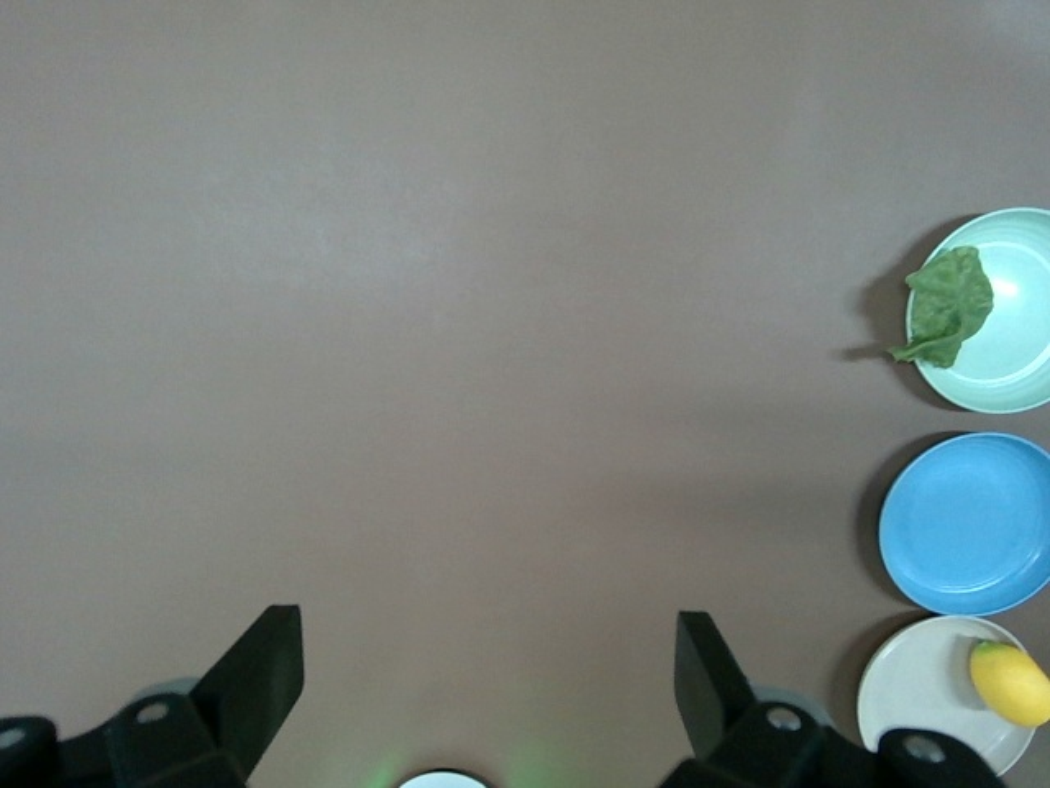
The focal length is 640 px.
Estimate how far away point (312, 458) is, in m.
0.664
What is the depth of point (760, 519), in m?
0.670
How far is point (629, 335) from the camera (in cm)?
64.1
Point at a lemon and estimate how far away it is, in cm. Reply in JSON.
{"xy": [1008, 677], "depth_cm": 64.8}
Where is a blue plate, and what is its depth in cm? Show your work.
Location: (963, 526)
Edge pixels: (964, 435), (964, 614)
Span in pixels = 614 - 435 = 179 px
Physical span ≈ 19.5 cm
Depth = focal length * physical span / span in pixels = 640 * 19.5 / 179 = 69.7 cm
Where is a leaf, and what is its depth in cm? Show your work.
Location: (954, 304)
Edge pixels: (933, 363), (960, 247)
Span in pixels = sqrt((960 - 933)^2 + (363 - 247)^2) = 119 px
Physical span ≈ 11.3 cm
Depth = focal length * physical span / span in pixels = 640 * 11.3 / 119 = 60.8 cm
